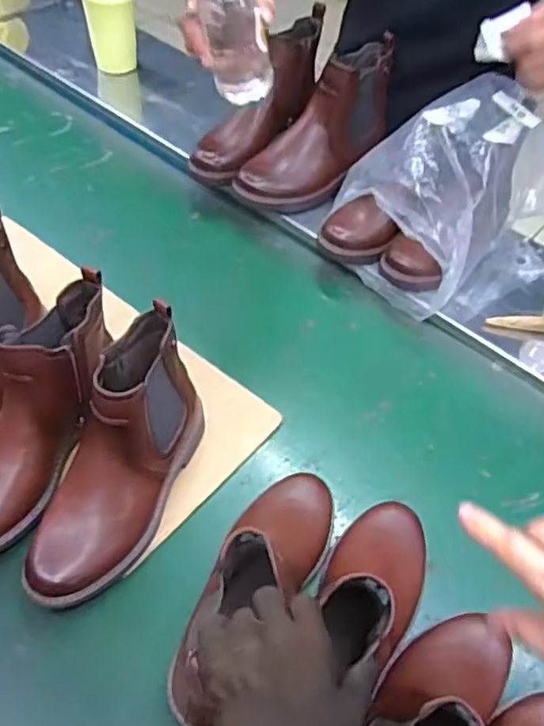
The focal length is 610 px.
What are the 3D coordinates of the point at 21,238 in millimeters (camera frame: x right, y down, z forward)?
(-345, -167, 866)

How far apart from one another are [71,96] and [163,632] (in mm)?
963

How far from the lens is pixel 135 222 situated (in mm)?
964

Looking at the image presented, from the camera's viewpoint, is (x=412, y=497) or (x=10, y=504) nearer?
(x=10, y=504)

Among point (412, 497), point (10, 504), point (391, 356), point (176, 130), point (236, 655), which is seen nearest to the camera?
point (236, 655)

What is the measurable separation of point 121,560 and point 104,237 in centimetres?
52.9

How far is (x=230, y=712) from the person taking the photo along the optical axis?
324 millimetres

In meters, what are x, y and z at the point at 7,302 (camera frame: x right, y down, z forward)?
(-0.289, -0.064, 0.678)

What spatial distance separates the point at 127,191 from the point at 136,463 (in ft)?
1.821

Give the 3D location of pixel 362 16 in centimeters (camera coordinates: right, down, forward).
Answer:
(13.4, -51.3, 99.6)

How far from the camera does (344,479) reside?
2.227 feet

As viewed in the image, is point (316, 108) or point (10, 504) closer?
point (10, 504)

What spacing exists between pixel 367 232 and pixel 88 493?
0.500m

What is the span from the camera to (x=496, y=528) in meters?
0.345

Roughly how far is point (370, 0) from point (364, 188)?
0.312 metres

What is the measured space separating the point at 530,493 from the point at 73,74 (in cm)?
106.3

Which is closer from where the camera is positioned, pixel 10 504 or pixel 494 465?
pixel 10 504

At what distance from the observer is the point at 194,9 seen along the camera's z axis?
0.606 metres

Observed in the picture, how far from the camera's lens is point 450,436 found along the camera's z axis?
2.346 ft

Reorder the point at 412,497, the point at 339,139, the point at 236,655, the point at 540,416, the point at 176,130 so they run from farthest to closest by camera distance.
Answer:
the point at 176,130, the point at 339,139, the point at 540,416, the point at 412,497, the point at 236,655

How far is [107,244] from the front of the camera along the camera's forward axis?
93.8 centimetres

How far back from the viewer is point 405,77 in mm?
963

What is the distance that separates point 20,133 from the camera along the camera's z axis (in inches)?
44.31
